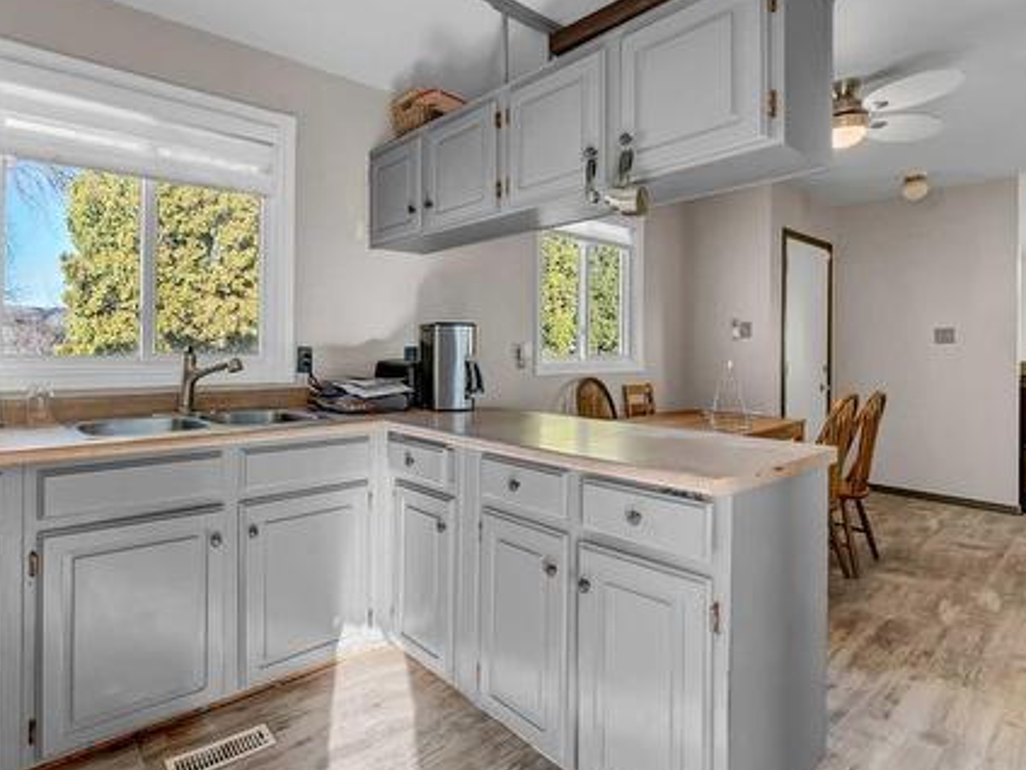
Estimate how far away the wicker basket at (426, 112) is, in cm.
277.9
